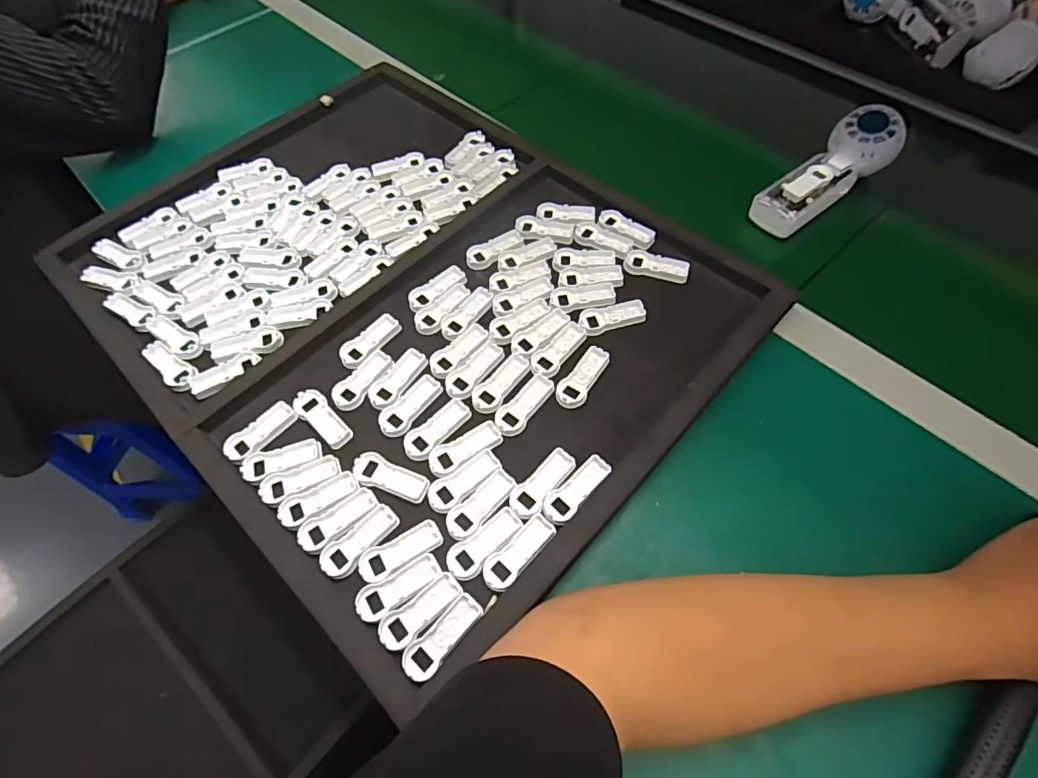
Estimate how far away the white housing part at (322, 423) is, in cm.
39.9
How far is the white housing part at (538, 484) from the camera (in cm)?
36.2
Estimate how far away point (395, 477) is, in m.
0.366
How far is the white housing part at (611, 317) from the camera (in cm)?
43.7
